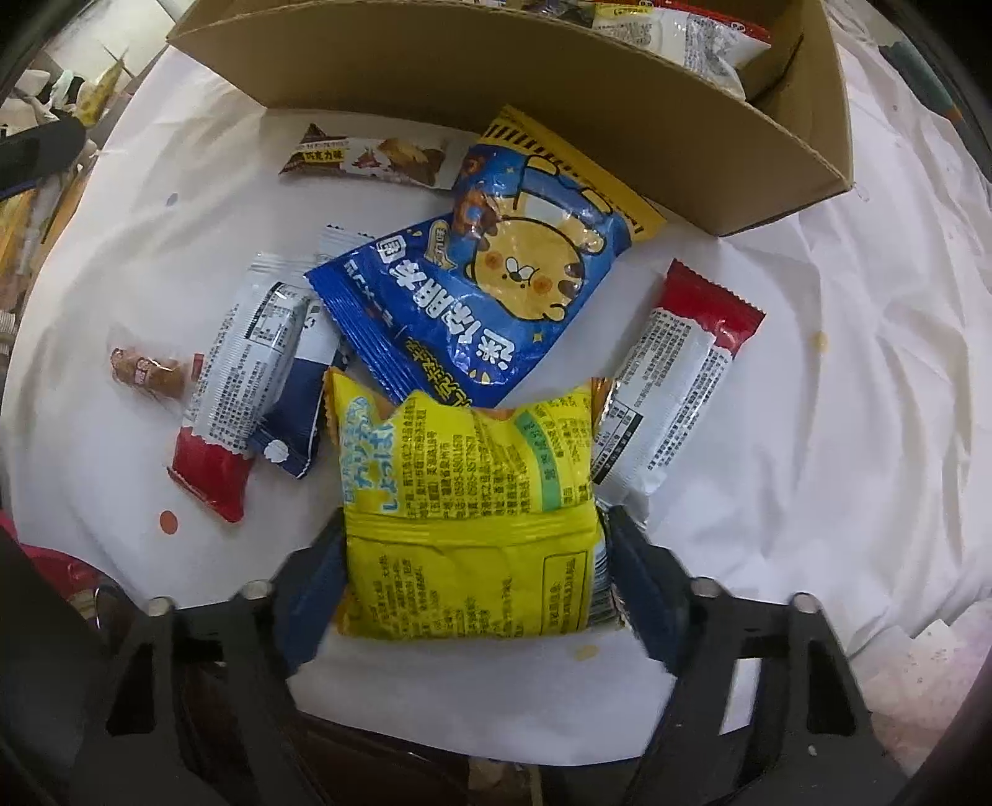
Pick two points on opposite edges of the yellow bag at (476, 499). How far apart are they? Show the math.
Actual span ≈ 6.2 cm
Endpoints: (344, 509), (591, 491)
Apparent span = √((591 − 344)² + (509 − 491)²) = 248 px
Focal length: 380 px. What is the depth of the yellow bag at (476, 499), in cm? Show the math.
Depth = focal length × actual span / apparent span = 380 × 6.2 / 248 = 9.5 cm
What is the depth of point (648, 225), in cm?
11.5
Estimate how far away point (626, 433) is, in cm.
11.6
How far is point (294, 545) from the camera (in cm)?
11.8
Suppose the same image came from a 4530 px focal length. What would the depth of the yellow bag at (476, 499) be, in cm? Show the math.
Depth = focal length × actual span / apparent span = 4530 × 6.2 / 248 = 113.2 cm
